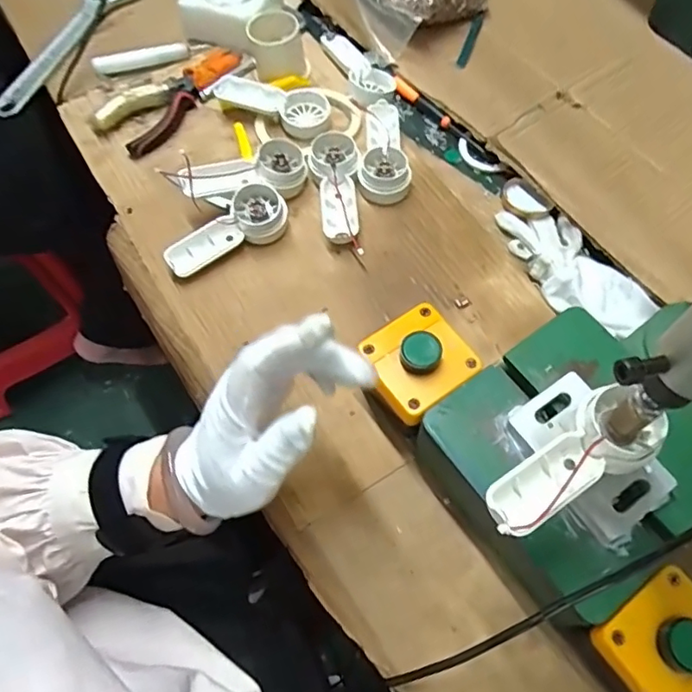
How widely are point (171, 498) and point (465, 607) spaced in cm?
20.6

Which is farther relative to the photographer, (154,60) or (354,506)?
(154,60)

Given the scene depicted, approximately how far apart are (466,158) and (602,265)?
173mm

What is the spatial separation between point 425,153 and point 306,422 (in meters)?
0.38

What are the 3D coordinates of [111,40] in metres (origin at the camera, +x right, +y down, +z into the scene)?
(-0.244, -0.321, 0.634)

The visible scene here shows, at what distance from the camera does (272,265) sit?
20.07 inches

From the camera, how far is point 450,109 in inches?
22.01

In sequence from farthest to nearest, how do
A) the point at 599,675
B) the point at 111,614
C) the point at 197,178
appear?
the point at 197,178, the point at 111,614, the point at 599,675

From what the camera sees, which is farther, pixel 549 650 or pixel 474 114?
pixel 474 114

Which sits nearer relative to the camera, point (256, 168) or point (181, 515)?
point (181, 515)

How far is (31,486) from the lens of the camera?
0.36 m

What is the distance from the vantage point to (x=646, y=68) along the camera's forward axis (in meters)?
0.57

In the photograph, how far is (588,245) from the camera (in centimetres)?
48.4

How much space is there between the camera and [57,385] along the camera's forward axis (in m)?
1.19

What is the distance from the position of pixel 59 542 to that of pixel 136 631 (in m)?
0.09

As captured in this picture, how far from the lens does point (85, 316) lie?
1.09 metres

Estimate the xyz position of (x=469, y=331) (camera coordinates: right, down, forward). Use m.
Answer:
(0.105, -0.011, 0.461)

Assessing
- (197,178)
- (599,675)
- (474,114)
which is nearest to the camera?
(599,675)

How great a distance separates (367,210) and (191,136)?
7.85 inches

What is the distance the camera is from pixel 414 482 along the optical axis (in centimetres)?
40.7

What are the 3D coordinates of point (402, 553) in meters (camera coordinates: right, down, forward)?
(0.041, 0.147, 0.383)

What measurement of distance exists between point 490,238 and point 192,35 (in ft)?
1.26

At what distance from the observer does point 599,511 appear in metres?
0.33
